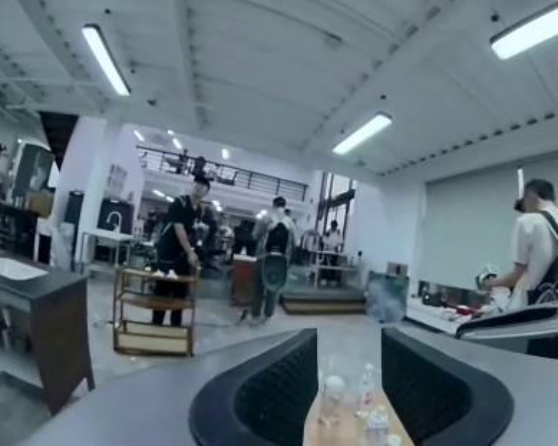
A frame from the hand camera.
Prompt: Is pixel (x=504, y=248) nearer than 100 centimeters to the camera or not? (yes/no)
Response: No.

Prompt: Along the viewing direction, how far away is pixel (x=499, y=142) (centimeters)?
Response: Around 173 centimeters.

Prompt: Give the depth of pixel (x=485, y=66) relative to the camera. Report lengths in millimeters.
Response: Around 1060 millimeters.

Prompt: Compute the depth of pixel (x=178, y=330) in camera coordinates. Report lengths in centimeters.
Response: Around 197 centimeters.

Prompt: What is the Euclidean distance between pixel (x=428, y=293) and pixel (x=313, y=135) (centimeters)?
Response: Around 320 centimeters.

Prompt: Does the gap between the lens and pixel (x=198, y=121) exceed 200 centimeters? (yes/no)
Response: Yes.

